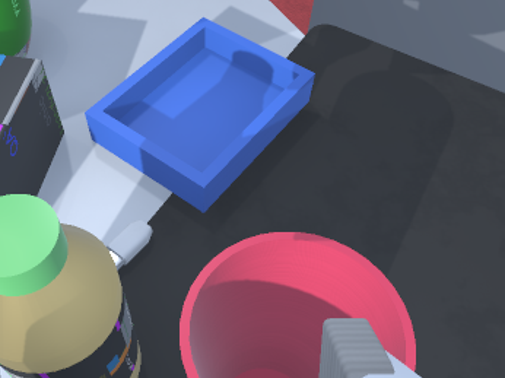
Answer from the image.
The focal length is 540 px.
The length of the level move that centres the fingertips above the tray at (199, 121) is 8.4 inches.
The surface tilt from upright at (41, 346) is 31 degrees.
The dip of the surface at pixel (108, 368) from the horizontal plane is 90 degrees.
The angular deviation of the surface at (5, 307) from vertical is 32 degrees.
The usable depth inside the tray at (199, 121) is 0.7 inches.
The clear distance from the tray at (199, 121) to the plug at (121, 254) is 1.2 inches.
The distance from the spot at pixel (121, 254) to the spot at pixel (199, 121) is 4.2 inches.
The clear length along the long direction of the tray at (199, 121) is 4.0 inches.
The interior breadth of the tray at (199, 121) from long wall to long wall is 3.0 inches.
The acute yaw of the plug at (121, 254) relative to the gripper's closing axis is 51 degrees.
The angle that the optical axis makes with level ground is 53 degrees.
